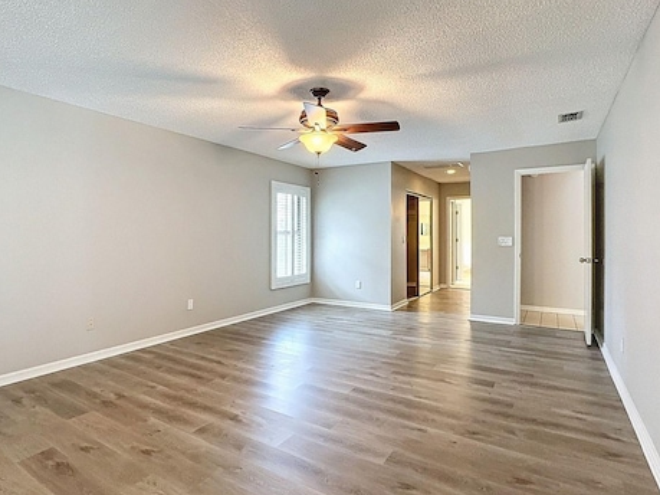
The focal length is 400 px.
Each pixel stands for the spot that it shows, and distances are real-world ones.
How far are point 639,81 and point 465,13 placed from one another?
132cm

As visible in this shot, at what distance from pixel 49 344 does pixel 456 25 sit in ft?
13.5

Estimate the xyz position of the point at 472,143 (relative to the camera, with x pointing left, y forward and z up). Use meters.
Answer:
(-1.84, 5.25, 1.37)

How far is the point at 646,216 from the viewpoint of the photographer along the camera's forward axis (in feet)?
8.05

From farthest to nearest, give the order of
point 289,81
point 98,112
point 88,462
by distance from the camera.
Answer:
point 98,112 → point 289,81 → point 88,462

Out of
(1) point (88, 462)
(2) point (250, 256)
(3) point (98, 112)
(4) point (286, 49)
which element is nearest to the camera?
(1) point (88, 462)

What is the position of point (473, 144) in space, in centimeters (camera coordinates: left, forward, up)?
(-188, 533, 137)

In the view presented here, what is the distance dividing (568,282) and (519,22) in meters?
5.25

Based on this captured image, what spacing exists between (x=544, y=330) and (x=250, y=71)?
4.79m

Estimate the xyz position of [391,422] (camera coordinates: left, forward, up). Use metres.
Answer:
(-0.40, 2.69, -1.15)

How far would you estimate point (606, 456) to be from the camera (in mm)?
2342

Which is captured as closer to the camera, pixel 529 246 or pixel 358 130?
pixel 358 130

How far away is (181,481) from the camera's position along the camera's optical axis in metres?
2.00

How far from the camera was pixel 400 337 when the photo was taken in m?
4.92

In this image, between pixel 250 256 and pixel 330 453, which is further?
pixel 250 256

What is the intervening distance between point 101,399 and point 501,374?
131 inches

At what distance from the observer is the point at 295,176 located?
6.81 m

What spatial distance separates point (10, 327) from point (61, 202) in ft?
3.82

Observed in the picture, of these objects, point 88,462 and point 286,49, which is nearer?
point 88,462

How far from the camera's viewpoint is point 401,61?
109 inches

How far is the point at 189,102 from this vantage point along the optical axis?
3.58 meters

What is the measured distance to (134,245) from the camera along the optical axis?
421cm

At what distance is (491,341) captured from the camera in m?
4.75
